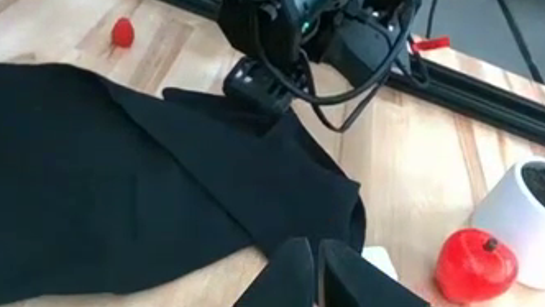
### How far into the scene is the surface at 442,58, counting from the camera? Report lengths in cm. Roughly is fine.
75 cm from the camera.

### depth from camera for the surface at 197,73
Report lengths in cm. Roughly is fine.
Roughly 54 cm.

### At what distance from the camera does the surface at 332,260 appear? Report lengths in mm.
93 mm.

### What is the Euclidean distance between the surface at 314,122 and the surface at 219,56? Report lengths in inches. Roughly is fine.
Around 5 in, point to point.

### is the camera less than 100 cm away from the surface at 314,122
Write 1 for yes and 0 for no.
1

